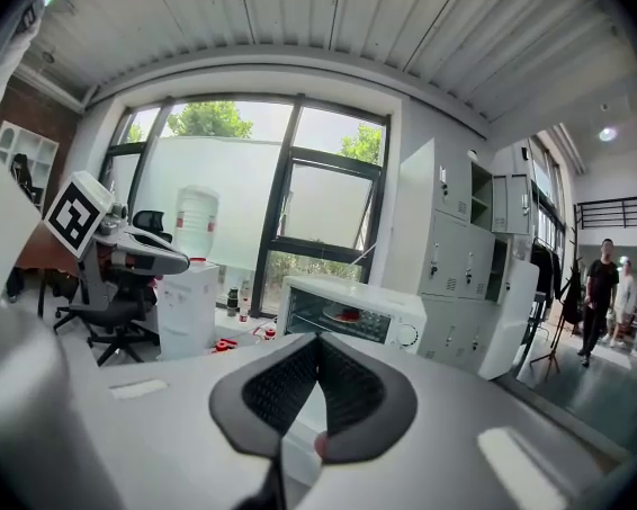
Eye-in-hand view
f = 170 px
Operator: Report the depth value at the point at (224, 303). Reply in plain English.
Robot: 1.41 meters or so.
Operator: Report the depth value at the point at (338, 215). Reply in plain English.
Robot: 1.60 meters or so.
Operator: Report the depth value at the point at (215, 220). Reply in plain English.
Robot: 0.98 meters or so.
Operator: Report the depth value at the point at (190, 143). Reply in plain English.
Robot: 1.33 meters or so.
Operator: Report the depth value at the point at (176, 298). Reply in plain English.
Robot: 0.82 meters or so.
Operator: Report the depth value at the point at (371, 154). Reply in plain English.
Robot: 1.47 meters or so.
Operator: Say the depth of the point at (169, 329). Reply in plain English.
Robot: 0.82 meters from the camera.
